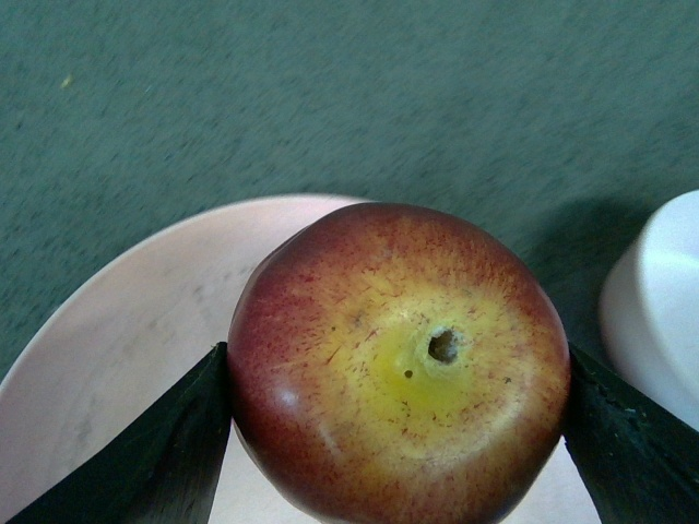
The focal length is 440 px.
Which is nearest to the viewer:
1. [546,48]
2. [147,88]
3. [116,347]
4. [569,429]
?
[569,429]

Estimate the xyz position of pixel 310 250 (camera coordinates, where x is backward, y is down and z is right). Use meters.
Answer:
(-0.087, -0.004, -0.008)

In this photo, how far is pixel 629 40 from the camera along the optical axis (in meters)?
0.32

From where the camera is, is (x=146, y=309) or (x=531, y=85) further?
(x=531, y=85)

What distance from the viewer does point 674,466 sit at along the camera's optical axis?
0.07 metres

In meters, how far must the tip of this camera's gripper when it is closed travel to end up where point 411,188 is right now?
0.15

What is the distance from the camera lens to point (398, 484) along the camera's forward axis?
0.237 feet

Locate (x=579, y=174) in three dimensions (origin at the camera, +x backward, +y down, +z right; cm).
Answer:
(-25.4, -5.5, 13.5)

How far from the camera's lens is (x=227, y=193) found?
222 mm

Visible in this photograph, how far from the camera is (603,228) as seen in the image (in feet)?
0.78

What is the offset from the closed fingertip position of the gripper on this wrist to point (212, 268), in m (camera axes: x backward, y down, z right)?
(-0.087, -0.022, -0.068)

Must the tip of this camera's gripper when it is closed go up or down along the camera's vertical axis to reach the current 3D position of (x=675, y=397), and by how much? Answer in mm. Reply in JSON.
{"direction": "down", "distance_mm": 29}

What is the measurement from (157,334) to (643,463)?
168 mm

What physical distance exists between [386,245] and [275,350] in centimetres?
2.9

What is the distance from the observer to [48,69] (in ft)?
0.82

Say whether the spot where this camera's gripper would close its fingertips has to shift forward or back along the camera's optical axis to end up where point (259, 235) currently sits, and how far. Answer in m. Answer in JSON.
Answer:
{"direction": "forward", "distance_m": 0.090}

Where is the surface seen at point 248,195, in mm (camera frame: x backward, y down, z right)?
(-222, -37, -51)

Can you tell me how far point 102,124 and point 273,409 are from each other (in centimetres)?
22.4

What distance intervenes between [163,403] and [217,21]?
0.28m

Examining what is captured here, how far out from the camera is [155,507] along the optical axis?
0.07 metres

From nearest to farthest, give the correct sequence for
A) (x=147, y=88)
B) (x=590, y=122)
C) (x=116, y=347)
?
(x=116, y=347), (x=147, y=88), (x=590, y=122)

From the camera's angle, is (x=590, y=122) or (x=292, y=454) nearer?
(x=292, y=454)

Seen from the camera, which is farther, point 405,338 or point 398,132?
point 398,132

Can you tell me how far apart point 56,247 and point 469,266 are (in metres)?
0.20

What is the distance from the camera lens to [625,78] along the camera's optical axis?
11.79 inches

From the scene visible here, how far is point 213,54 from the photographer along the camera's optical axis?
0.27 meters

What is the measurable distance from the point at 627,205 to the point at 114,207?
276mm
